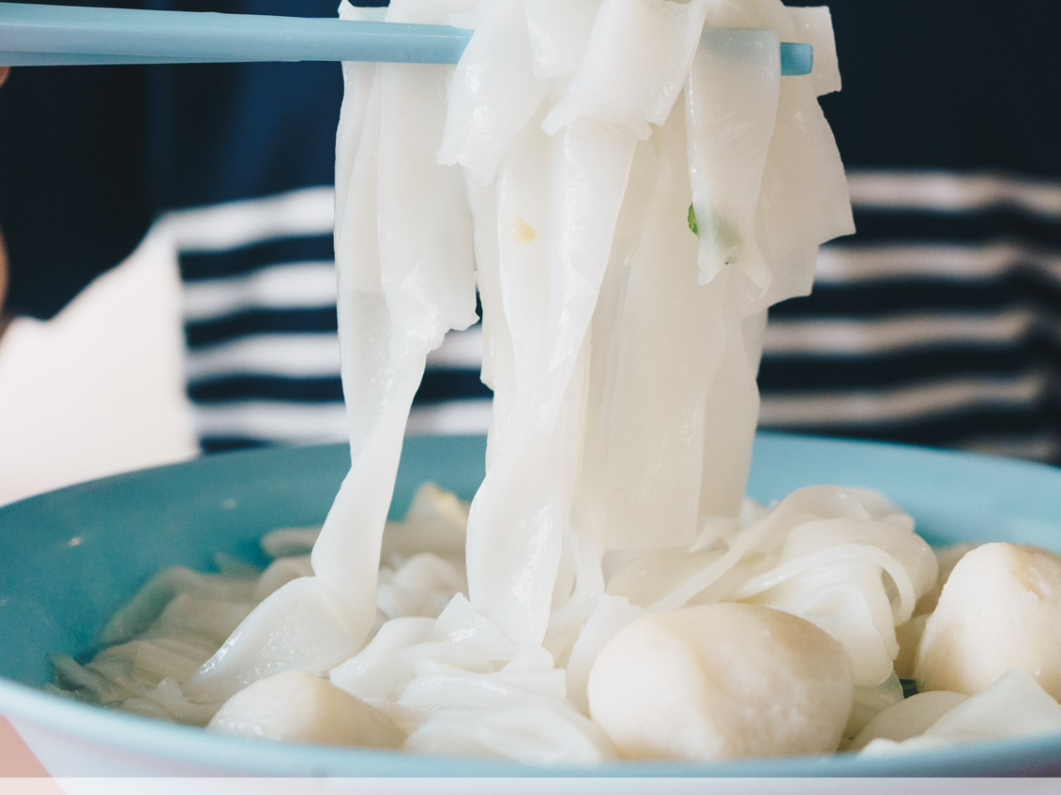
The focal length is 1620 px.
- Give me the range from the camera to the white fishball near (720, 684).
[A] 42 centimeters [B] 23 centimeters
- B
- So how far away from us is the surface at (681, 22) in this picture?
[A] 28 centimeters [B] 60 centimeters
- A
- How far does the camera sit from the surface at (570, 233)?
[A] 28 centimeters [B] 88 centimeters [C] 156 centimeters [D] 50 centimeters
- A
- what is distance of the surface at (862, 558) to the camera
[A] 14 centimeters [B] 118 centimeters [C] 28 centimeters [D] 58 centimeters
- C
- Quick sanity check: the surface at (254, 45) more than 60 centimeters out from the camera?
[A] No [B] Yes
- A
